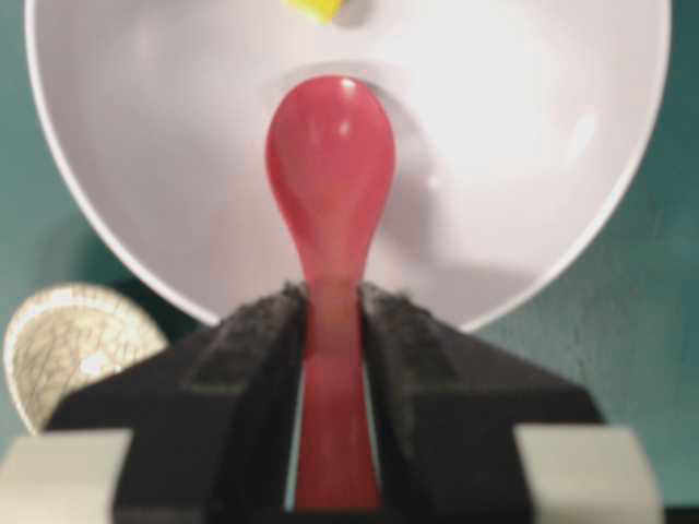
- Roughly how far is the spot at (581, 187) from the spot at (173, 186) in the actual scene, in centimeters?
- About 12.0 cm.
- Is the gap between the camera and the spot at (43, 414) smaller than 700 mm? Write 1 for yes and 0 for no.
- 1
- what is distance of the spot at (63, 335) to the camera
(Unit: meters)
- About 0.277 m.
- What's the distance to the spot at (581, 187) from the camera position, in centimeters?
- About 19.0 cm.
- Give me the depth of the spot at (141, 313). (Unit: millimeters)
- About 256 mm.
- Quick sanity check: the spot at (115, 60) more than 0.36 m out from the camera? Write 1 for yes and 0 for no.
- 0
